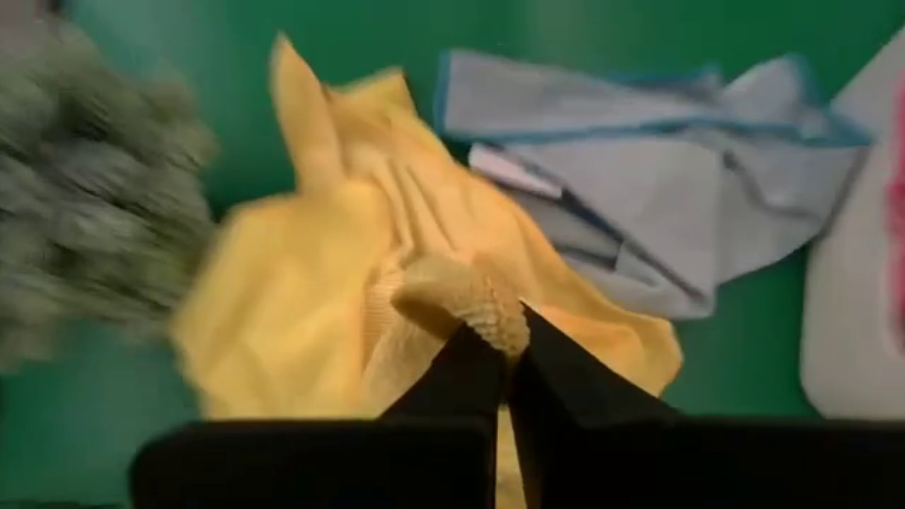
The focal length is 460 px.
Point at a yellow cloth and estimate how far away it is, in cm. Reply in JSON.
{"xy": [390, 253], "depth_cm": 20.8}
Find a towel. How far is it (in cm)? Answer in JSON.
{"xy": [696, 167], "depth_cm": 23.1}
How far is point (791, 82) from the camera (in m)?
0.240
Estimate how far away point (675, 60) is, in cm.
27.1
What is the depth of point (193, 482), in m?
0.035
